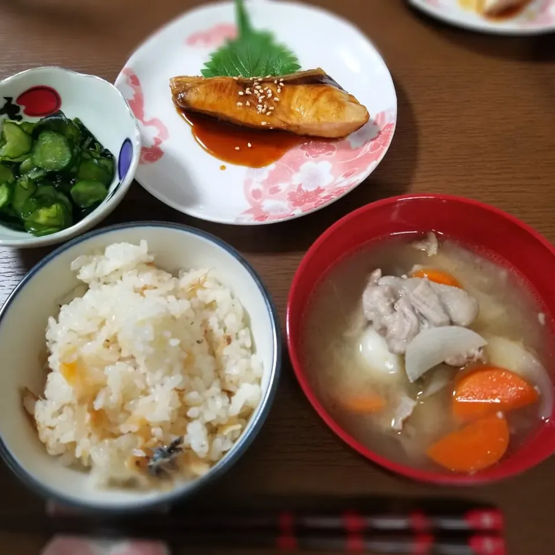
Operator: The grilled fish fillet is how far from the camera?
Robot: 43.4 cm
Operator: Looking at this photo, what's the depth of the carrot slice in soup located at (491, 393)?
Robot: 35.1 cm
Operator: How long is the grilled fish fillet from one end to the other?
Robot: 11.0 cm
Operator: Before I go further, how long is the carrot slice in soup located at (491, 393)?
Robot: 3.7 cm
